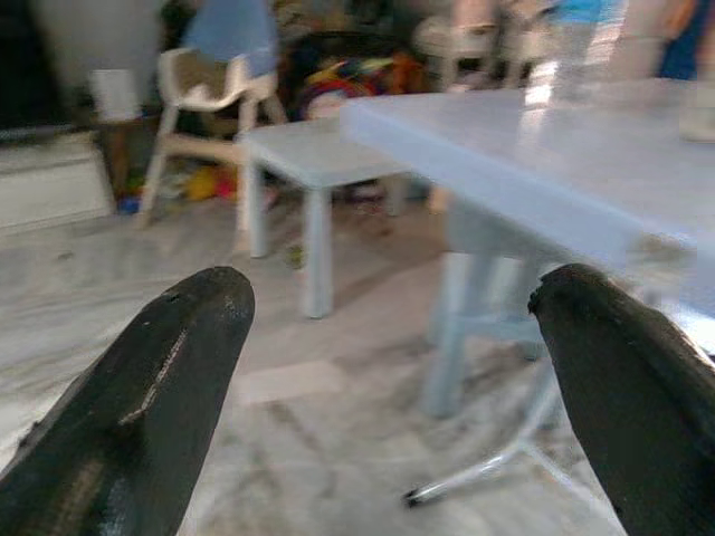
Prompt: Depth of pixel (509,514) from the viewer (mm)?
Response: Roughly 883 millimetres.

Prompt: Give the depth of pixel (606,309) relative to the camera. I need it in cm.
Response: 8 centimetres from the camera.

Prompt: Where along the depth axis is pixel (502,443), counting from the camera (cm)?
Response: Estimated at 102 centimetres.

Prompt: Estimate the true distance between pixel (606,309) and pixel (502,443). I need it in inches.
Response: 42 inches

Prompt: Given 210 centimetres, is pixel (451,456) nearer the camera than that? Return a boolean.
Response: True

